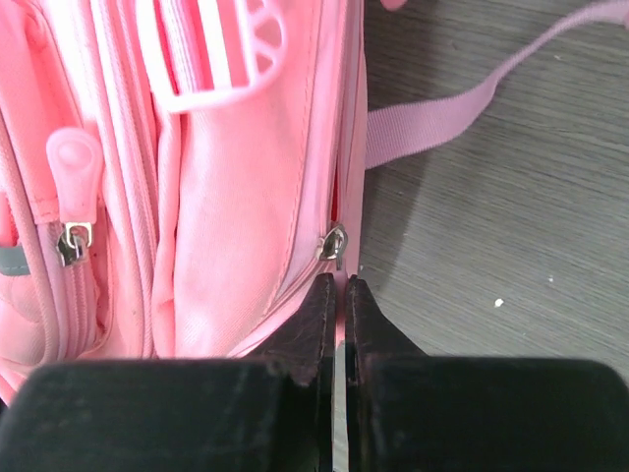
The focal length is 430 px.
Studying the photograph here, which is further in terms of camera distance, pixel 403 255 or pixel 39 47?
pixel 403 255

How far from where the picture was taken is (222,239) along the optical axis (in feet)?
0.442

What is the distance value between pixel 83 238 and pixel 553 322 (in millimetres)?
211

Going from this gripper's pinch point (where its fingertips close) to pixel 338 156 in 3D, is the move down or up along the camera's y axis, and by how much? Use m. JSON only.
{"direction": "up", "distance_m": 0.043}

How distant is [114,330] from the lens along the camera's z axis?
0.529 ft

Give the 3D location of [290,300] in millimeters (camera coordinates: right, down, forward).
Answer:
(-8, 22, 144)

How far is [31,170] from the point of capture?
0.136 meters

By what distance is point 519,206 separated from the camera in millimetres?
199

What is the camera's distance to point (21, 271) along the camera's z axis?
5.78 inches

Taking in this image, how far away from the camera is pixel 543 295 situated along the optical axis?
0.672ft

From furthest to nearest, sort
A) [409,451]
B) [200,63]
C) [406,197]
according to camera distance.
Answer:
[406,197] → [200,63] → [409,451]

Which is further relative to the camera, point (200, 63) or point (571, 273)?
point (571, 273)

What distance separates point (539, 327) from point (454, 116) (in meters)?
0.117

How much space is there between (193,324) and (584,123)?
0.584ft

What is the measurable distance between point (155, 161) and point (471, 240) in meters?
0.156

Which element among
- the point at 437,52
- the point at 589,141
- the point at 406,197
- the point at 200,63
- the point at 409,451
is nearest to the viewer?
the point at 409,451

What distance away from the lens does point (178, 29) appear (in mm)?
115

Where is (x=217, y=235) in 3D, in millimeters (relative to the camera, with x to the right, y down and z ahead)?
(-29, 0, 134)

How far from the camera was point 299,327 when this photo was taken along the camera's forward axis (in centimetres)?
9.5

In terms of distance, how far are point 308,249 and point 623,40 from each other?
15.2cm

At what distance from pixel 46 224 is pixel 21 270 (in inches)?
0.78

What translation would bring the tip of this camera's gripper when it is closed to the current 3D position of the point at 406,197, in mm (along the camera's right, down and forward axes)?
(40, -39, 79)

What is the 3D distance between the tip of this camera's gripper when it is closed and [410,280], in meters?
0.104

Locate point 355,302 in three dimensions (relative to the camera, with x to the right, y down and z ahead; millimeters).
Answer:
(11, 18, 112)

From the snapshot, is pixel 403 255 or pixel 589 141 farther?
pixel 403 255

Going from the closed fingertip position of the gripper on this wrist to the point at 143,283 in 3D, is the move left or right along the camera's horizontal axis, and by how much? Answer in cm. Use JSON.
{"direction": "left", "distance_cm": 6.5}

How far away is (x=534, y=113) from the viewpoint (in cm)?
18.4
